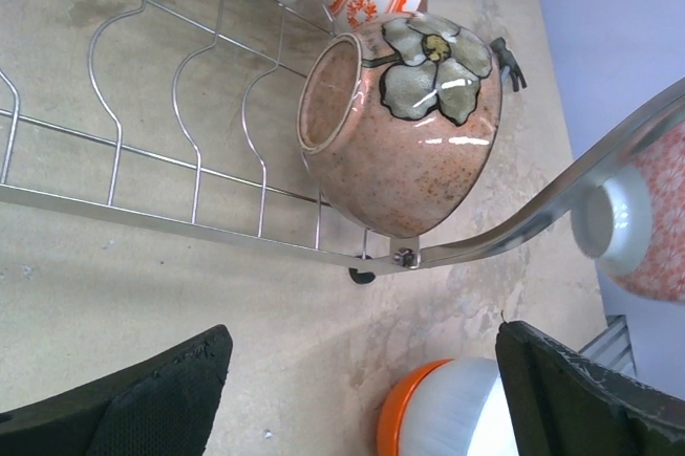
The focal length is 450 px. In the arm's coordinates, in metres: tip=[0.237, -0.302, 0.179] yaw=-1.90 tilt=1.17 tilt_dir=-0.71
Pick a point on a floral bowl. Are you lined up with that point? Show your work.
Floral bowl: at (402, 94)
Spot straight below the gripper: (195, 337)
Offset right in the image ≈ 0.035 m
Offset up in the image ≈ 0.109 m
Image right, in the arm's axes = (cos(yaw), sin(yaw)) = (cos(-1.90), sin(-1.90)) = (-0.323, -0.946)
Image up, in the arm's axes = (-sin(yaw), cos(yaw)) = (0.946, -0.323)
Move = offset right · image right + offset up · image up = 0.035 · (-0.323, -0.946) + 0.109 · (0.946, -0.323) = (0.092, -0.068) m
Target = tip + move = (0.237, -0.302) + (0.092, -0.068) = (0.329, -0.370) m
Distance to move = √(0.092² + (-0.068)²) = 0.114 m
Lined up (within 0.02 m)? 0.114 ≥ 0.02, so no
